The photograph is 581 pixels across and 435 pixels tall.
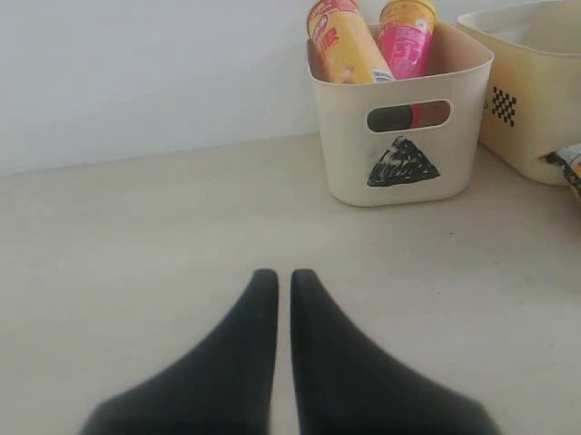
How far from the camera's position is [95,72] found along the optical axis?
61.2 cm

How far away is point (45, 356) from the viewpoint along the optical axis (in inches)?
14.40

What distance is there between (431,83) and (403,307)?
196 millimetres

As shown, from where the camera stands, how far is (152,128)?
66.3cm

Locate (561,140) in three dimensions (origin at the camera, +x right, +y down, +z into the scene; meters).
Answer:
(0.268, -0.057, 0.444)

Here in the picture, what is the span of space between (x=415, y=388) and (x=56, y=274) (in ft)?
1.561

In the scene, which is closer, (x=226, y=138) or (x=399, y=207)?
(x=399, y=207)

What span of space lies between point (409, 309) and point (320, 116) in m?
0.208

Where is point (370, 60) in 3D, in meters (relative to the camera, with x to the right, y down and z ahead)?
(0.086, -0.142, 0.464)

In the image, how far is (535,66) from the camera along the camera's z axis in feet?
1.405

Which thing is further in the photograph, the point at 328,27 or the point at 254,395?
the point at 328,27

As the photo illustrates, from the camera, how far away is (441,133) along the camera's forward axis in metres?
0.430

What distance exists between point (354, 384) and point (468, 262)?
1.200ft

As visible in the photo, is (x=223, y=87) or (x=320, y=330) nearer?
(x=320, y=330)

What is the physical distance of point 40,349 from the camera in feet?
1.225

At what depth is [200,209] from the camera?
538 mm

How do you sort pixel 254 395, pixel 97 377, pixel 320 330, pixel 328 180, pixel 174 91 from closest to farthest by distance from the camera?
1. pixel 254 395
2. pixel 320 330
3. pixel 97 377
4. pixel 328 180
5. pixel 174 91

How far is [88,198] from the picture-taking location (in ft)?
1.976

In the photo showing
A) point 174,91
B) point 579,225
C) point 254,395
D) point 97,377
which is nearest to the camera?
point 254,395

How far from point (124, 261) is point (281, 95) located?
0.322 meters

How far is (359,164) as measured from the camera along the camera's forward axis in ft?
1.496

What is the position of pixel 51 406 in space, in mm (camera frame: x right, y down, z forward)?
(-169, 150, 323)

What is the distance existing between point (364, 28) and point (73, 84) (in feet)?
1.304
